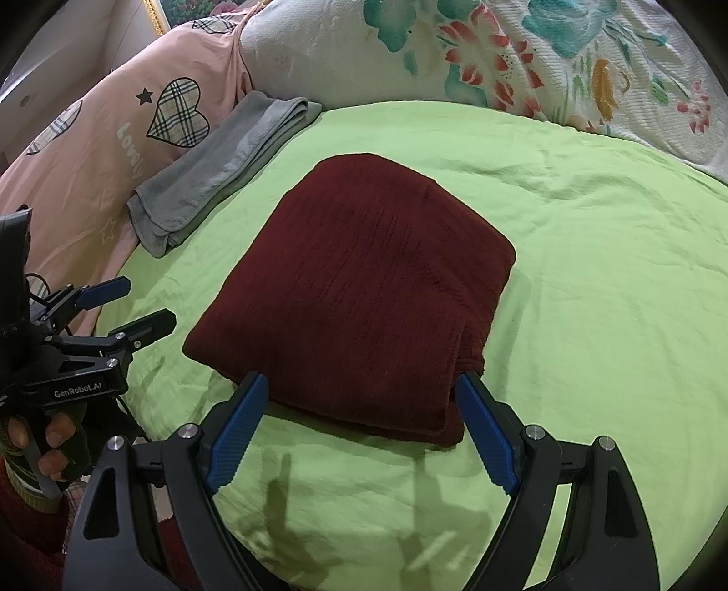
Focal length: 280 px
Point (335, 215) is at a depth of 222 mm.
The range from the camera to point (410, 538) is 135 mm.
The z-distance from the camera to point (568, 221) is 244 mm.
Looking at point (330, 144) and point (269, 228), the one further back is point (330, 144).
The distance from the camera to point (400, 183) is 244 mm.
